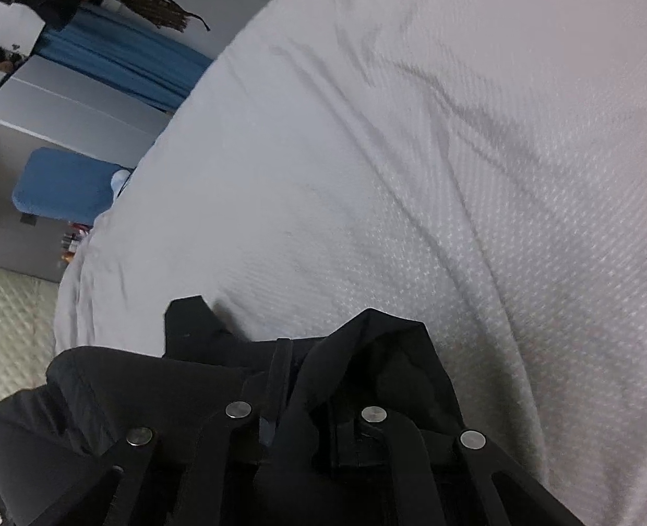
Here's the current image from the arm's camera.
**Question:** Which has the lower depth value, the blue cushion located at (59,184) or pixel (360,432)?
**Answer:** Pixel (360,432)

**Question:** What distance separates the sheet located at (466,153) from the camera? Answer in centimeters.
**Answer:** ~19.2 centimetres

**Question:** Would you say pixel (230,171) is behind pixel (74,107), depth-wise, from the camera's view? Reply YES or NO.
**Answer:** NO

